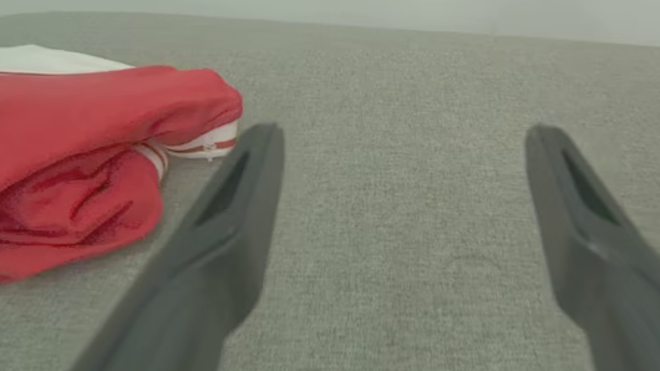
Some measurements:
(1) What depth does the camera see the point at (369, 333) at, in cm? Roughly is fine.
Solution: 22
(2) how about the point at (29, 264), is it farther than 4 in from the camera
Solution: yes
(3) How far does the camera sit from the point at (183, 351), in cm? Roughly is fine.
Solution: 7
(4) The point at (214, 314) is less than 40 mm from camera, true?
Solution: no
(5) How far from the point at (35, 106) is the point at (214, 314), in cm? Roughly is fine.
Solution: 18
